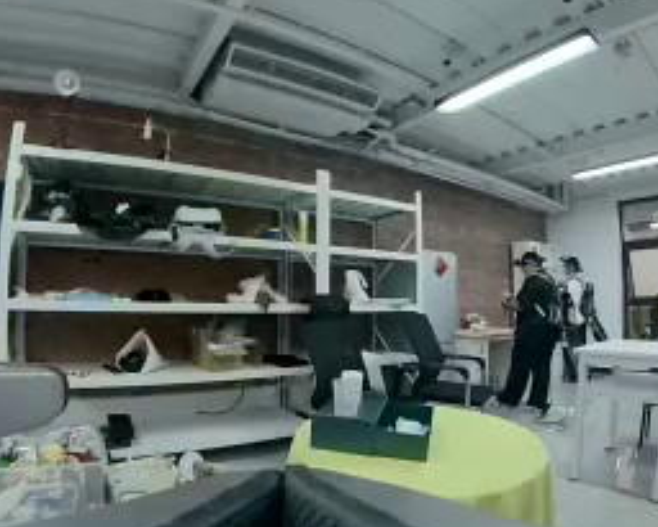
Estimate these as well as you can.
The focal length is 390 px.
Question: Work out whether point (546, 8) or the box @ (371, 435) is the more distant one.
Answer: Point (546, 8)

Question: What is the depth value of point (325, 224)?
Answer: 2.92 m

